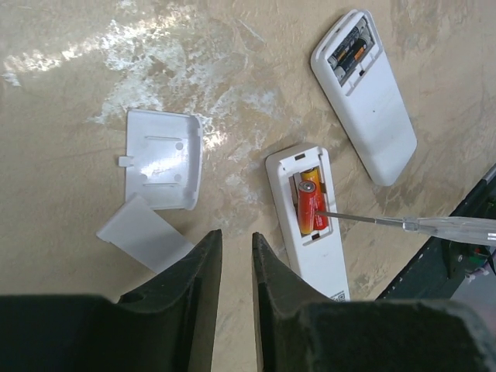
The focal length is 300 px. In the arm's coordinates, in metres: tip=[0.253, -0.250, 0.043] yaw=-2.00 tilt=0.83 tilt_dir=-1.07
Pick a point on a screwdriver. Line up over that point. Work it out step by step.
Screwdriver: at (469, 230)
Going straight down, the gripper lands at: (206, 220)
Gap right in the picture ≈ 0.103 m
Gap up in the picture ≈ 0.002 m
Picture right, in the arm's axes = (cos(yaw), sin(yaw)) = (cos(-2.00), sin(-2.00)) = (-0.416, -0.909)
Picture up, in the arm's axes = (-sin(yaw), cos(yaw)) = (0.909, -0.416)
Move = gap right × picture right + gap up × picture up = 0.103 × (-0.416, -0.909) + 0.002 × (0.909, -0.416) = (-0.041, -0.094) m
Goal = tip + move = (0.253, -0.250) + (-0.041, -0.094) = (0.212, -0.344) m
Distance to move = √((-0.041)² + (-0.094)²) = 0.103 m
Lined up before the move (within 0.02 m)? 0.103 ≥ 0.02, so no
